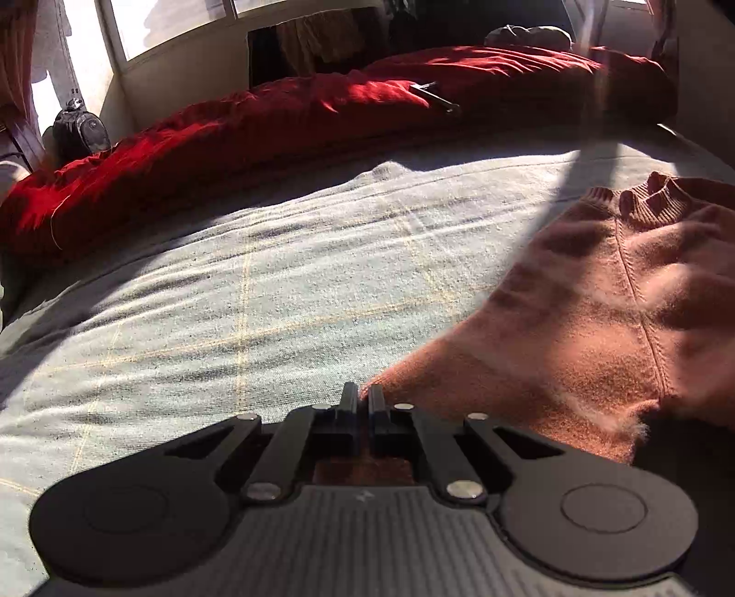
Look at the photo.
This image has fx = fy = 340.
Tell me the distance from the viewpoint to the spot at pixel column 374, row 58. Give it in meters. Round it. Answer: About 1.28 meters.
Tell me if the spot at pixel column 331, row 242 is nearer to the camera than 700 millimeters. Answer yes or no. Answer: Yes.
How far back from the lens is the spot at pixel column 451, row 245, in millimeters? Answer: About 299 millimeters.
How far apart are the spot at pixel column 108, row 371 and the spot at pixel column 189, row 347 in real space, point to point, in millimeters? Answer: About 101 millimeters.
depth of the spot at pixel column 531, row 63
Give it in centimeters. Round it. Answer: About 49 centimeters.
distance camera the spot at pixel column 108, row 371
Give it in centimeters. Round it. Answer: About 26 centimeters.
